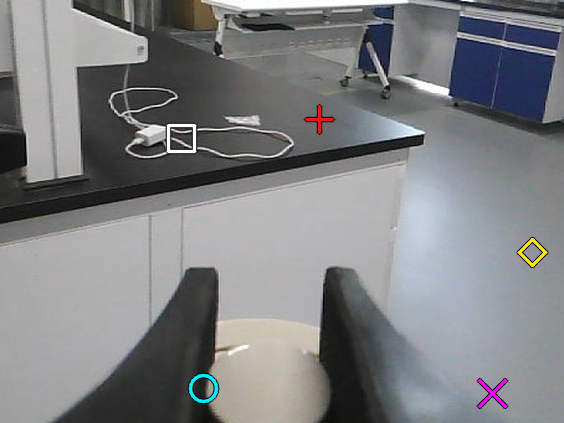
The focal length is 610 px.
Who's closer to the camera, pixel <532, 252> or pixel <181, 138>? pixel <181, 138>
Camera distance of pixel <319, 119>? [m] approximately 1.33m
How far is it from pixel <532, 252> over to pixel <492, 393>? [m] approximately 0.94m
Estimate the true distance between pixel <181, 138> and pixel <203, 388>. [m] approximately 1.10m
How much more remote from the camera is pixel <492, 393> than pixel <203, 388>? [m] approximately 1.67m
